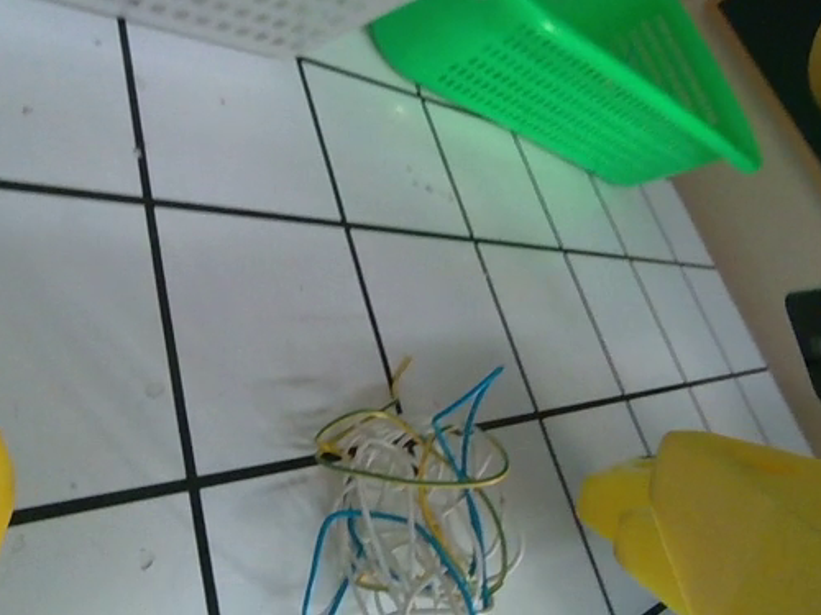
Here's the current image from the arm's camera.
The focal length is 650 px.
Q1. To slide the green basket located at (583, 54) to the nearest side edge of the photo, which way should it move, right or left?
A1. right

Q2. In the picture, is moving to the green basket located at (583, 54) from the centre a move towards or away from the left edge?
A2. away from

